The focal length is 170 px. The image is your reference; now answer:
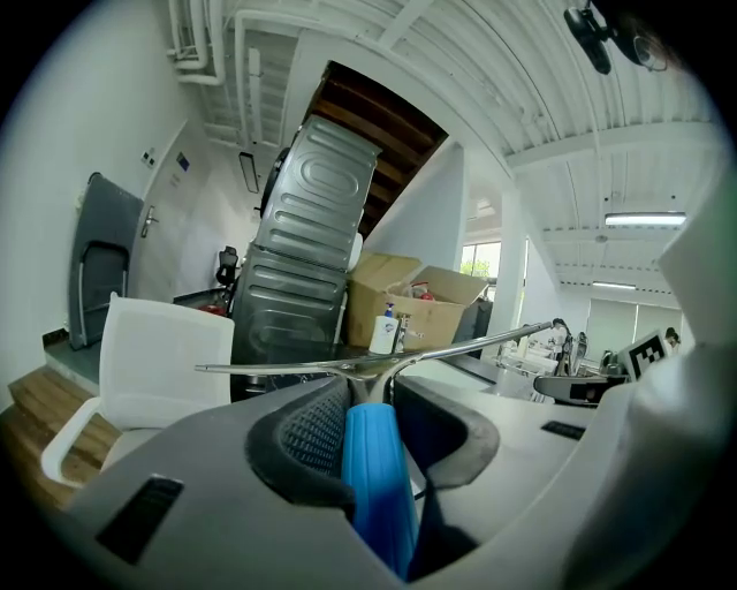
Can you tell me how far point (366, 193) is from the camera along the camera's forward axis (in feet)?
3.091

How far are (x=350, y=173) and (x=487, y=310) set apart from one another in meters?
2.025

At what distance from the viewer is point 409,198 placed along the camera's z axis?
79.11 inches

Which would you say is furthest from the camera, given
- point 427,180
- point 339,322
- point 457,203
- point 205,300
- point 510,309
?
point 205,300

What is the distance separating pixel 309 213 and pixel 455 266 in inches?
44.62

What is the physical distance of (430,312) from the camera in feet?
2.764

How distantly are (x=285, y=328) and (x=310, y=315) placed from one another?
144 mm

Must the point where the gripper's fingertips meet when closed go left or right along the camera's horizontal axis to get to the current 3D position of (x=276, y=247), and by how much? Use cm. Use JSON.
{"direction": "left", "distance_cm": 43.6}

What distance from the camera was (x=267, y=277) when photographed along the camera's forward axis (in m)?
0.749

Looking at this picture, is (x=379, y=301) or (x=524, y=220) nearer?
(x=379, y=301)

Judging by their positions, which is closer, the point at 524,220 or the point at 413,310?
the point at 413,310

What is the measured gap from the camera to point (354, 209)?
0.912 metres

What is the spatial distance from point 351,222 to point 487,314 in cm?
192.7

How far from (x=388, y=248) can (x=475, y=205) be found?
163.5 cm

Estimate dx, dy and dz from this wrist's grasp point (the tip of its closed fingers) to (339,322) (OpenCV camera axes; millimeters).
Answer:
(-167, 101, 829)

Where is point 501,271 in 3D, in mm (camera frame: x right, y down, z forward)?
(1511, -256, 1686)

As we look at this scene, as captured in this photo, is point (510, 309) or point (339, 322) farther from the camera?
point (510, 309)

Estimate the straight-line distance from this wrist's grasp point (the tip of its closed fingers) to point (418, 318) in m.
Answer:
0.751

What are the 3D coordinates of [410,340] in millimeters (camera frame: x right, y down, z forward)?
(210, 231, 833)

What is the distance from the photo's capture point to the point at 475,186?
6.271 feet

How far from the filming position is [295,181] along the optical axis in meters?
0.745

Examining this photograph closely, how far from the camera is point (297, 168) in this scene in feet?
2.425

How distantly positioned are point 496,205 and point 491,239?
0.702m

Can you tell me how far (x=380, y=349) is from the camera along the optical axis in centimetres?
65.9

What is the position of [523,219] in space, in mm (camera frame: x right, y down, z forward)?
(1873, -899, 1593)

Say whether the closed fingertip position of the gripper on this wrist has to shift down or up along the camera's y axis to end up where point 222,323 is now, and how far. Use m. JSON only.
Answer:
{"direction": "down", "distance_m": 0.047}

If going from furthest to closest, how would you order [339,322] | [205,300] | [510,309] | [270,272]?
[205,300] > [510,309] > [339,322] > [270,272]
